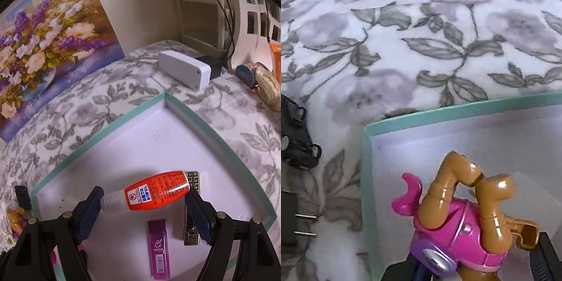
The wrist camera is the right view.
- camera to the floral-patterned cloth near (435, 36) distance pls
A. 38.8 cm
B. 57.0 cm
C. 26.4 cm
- C. 26.4 cm
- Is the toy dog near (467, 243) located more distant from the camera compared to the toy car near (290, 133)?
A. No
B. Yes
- A. No
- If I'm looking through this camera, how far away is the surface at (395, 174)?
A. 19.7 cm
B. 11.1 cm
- A. 19.7 cm
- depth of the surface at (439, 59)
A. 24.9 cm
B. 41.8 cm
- A. 24.9 cm
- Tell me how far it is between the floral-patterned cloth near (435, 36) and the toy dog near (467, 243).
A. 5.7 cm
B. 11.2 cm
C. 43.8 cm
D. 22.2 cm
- D. 22.2 cm
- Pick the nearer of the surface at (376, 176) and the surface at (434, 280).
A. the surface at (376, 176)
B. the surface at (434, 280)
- B. the surface at (434, 280)
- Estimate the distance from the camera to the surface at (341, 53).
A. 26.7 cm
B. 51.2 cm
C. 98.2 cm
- A. 26.7 cm
